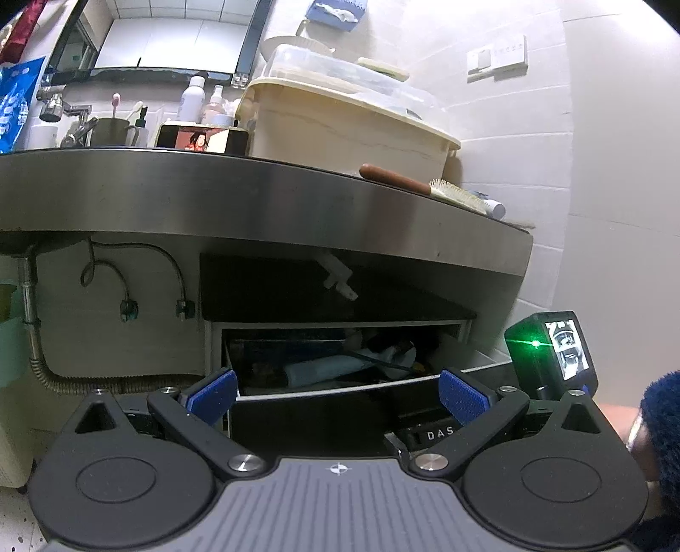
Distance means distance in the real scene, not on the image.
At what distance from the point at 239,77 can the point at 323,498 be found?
2.785 feet

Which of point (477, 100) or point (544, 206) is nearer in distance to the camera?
point (544, 206)

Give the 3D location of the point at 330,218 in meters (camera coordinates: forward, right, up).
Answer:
(0.300, -0.009, 0.075)

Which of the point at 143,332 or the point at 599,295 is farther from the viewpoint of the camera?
the point at 143,332

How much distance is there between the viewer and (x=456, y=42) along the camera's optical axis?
22.03 inches

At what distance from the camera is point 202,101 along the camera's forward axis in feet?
1.889

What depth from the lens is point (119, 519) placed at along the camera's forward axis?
1.38 inches

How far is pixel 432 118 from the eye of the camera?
557 mm

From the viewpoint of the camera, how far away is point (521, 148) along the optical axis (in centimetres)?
45.9

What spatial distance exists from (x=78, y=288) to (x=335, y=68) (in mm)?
765

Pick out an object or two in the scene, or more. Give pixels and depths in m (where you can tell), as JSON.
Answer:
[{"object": "brush", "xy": [425, 187]}, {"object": "steel counter", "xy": [255, 204], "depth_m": 0.266}]

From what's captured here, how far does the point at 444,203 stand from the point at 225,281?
35.8 cm

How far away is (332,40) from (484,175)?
591 mm

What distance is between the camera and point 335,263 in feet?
1.813

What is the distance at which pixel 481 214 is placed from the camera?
1.282 ft

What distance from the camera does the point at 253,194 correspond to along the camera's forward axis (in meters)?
0.262

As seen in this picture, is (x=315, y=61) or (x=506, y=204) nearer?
(x=315, y=61)

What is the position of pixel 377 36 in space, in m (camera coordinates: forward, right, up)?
(0.722, 0.118, 0.801)
